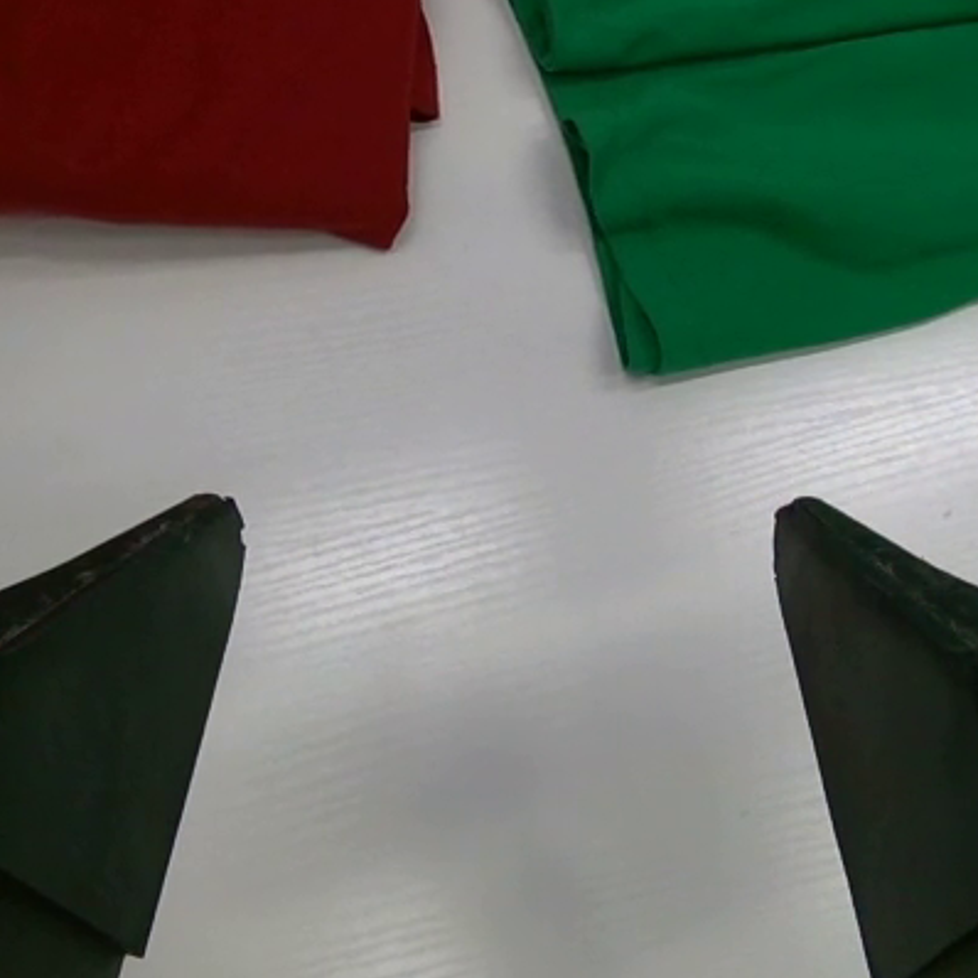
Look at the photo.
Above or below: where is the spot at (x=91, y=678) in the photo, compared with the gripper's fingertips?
below
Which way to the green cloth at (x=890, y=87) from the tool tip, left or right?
right
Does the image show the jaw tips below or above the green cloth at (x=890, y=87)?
below
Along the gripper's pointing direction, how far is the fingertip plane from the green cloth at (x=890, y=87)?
24.6 centimetres
